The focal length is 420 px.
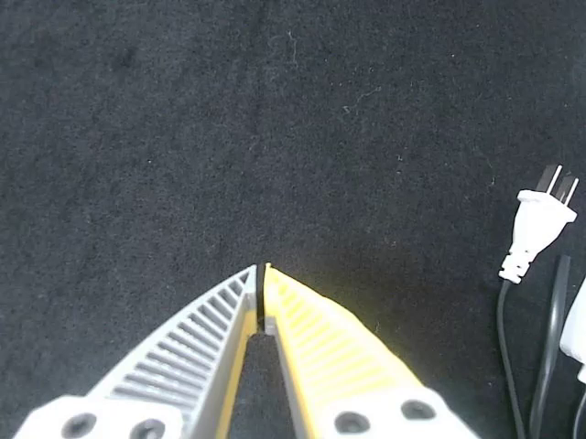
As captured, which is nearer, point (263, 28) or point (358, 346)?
point (358, 346)

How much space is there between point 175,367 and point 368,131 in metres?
0.136

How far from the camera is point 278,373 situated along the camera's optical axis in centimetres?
16.7

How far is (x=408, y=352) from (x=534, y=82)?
0.452 ft

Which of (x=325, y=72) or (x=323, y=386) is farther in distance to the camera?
(x=325, y=72)

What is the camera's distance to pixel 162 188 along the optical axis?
17.9cm

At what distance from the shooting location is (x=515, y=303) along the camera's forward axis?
178mm

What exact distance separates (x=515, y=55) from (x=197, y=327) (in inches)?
7.57

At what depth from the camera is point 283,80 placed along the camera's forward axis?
0.190 meters

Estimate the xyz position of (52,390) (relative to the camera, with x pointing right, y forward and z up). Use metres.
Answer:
(-0.090, 0.164, -0.069)

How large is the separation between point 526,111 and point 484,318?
0.097 m

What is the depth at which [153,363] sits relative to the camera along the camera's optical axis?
8.8 centimetres

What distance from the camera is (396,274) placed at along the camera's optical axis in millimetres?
177

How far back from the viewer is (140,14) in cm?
19.2

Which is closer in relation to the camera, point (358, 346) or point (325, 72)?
point (358, 346)

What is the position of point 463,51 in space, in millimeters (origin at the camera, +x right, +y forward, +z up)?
(85, 197, 76)

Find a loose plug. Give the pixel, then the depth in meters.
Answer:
(539,224), 0.175 meters

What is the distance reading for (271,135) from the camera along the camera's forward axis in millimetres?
185
